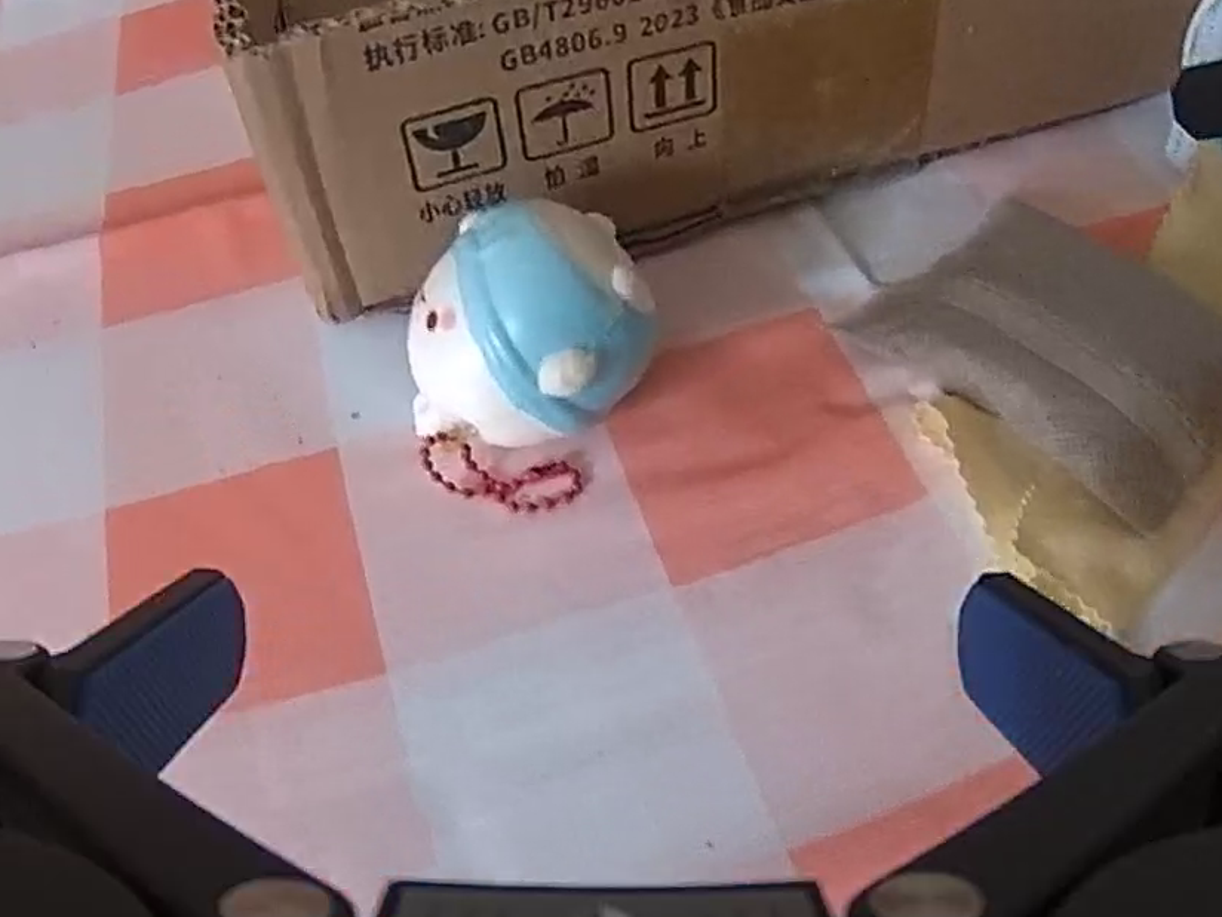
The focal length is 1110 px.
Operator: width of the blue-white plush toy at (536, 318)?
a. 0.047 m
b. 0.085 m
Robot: a
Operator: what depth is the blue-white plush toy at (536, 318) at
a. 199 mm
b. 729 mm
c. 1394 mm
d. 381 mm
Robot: a
